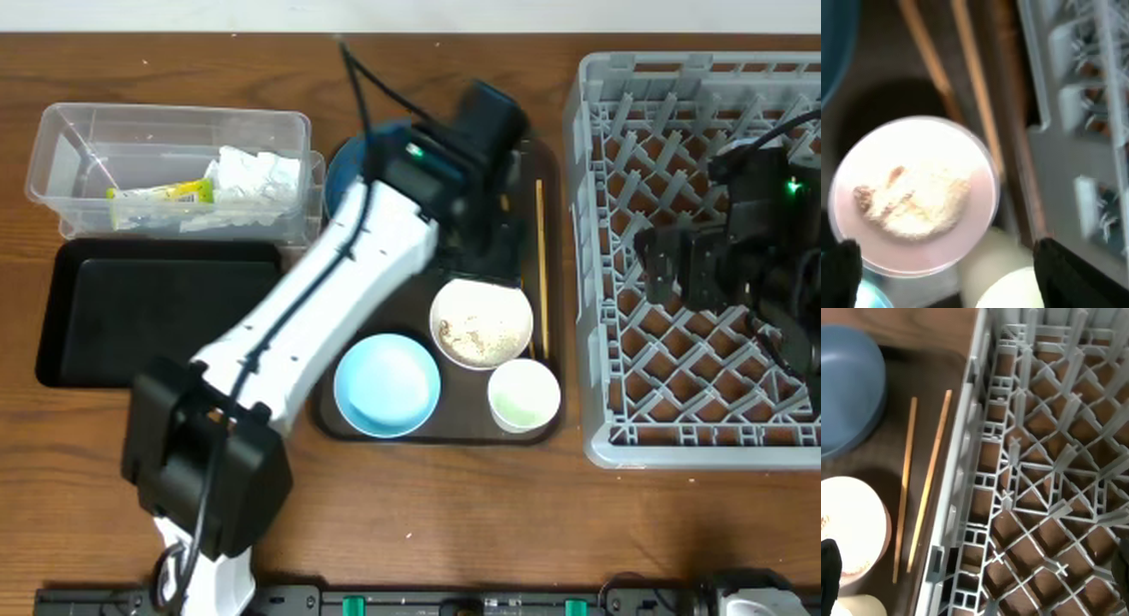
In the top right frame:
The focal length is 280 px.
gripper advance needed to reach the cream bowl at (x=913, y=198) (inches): 5.1
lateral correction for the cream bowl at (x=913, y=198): left
